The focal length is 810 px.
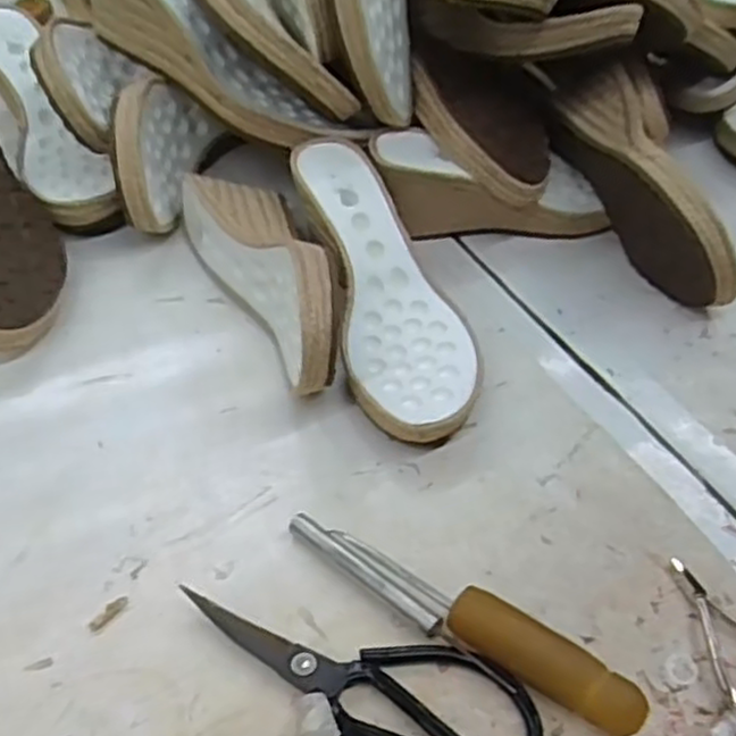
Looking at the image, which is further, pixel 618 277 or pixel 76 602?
pixel 618 277

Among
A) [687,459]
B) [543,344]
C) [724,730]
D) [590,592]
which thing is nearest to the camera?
[724,730]

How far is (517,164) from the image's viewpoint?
1.924ft

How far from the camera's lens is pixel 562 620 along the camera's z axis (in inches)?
15.78

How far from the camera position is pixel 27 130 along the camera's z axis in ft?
2.254

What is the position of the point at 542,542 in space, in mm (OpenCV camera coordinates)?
(98, 99, 435)

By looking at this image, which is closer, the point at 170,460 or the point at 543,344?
the point at 170,460

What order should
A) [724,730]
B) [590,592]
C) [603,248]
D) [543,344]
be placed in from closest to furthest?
[724,730] → [590,592] → [543,344] → [603,248]

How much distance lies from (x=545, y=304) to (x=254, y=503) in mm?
259

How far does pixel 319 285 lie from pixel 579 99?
11.78 inches

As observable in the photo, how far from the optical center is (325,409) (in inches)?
20.21

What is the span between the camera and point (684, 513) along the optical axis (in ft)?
1.472

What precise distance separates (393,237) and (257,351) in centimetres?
11.8

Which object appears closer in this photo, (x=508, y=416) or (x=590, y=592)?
(x=590, y=592)

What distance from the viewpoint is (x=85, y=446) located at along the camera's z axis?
0.496 m

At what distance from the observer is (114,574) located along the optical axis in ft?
1.425

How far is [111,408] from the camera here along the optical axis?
1.700ft

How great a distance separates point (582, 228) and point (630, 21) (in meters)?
0.138

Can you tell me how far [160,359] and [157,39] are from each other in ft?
0.757

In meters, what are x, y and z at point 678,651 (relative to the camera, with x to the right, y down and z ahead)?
(0.162, 0.147, 0.388)

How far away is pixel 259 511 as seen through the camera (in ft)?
1.512

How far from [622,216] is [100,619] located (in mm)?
440

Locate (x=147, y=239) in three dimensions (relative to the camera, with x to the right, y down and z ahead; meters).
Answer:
(-0.157, -0.087, 0.630)
